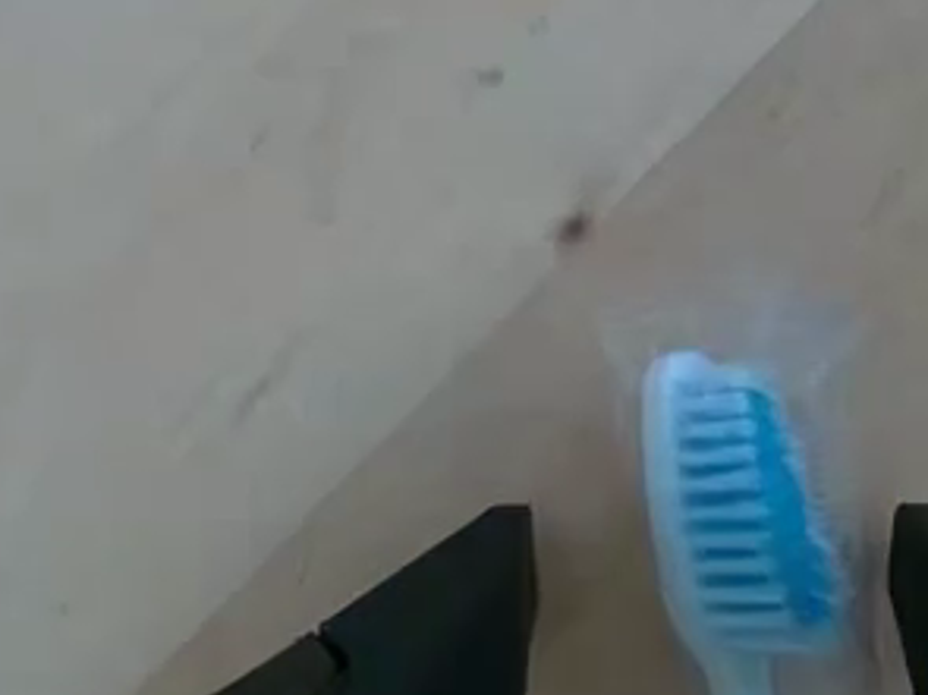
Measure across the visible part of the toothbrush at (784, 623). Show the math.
True size ≈ 1.5 cm
Edges: (689, 650), (841, 608)
Size in pixels = √((841 - 689)² + (650 - 608)²) = 158 px
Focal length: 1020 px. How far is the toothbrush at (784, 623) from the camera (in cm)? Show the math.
Depth = focal length · true size / size in pixels = 1020 · 1.5 / 158 = 9.7 cm
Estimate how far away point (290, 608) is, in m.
0.105
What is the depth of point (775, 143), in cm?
11.3
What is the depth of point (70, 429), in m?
0.106
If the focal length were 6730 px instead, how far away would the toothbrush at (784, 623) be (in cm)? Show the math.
Depth = focal length · true size / size in pixels = 6730 · 1.5 / 158 = 63.9 cm
